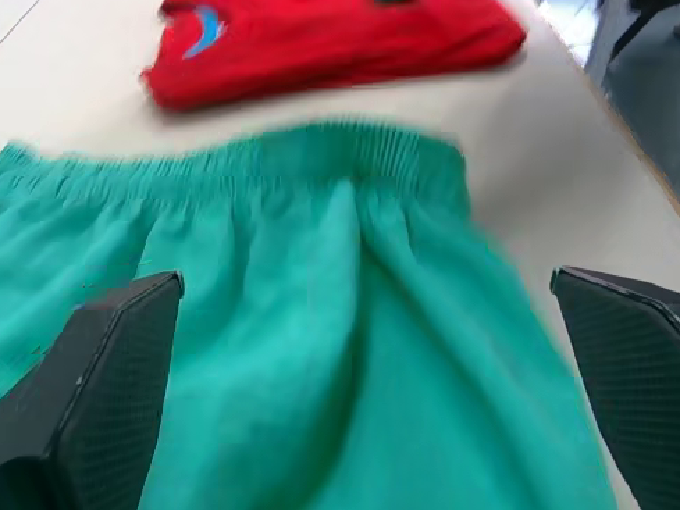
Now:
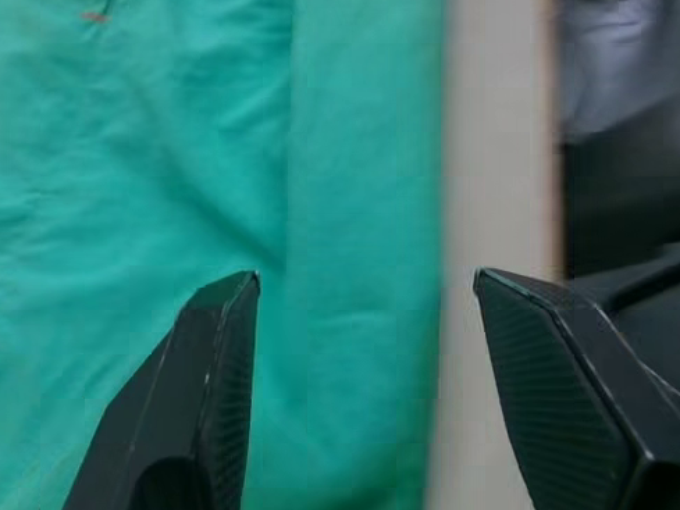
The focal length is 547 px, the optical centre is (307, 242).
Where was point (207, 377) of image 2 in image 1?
on the gripper
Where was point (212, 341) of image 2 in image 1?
on the gripper
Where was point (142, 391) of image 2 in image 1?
on the gripper
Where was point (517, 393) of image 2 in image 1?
on the gripper
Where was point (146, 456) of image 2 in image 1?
on the gripper
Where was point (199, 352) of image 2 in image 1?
on the gripper
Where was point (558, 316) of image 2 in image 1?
on the gripper
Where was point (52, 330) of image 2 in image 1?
out of view
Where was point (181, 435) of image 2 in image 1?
on the gripper
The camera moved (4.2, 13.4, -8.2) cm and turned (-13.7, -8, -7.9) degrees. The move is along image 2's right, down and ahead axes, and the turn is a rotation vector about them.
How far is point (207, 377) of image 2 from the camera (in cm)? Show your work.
In image 1: it moves with the camera, so can't triangulate
Depth by eye ≈ 6.6 cm
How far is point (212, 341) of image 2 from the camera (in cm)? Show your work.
In image 1: it moves with the camera, so can't triangulate
Depth by eye ≈ 7.1 cm
